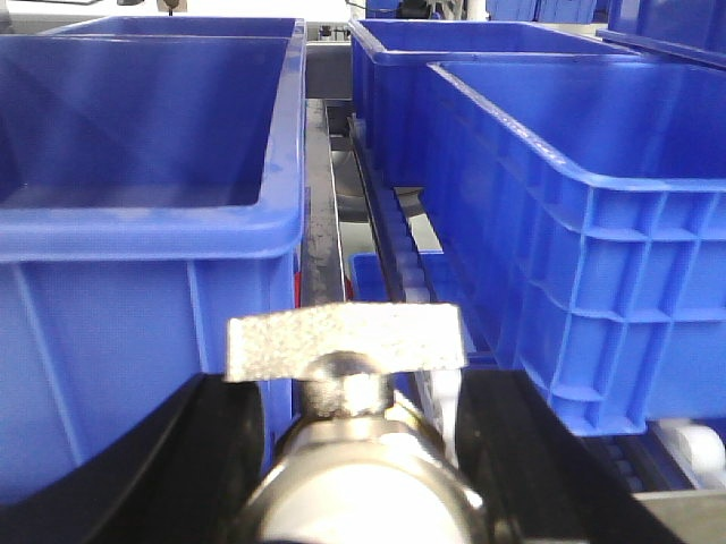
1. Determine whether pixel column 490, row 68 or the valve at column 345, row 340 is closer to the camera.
The valve at column 345, row 340 is closer.
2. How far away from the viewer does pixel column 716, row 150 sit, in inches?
Pixel column 716, row 150 sits about 23.9 inches away.
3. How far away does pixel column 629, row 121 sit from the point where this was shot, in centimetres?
Roughly 69.1 centimetres.
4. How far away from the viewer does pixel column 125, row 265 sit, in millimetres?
Approximately 227 millimetres.
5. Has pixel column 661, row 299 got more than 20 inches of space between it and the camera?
Nope.
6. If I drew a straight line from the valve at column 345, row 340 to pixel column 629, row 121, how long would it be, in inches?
~27.8 inches
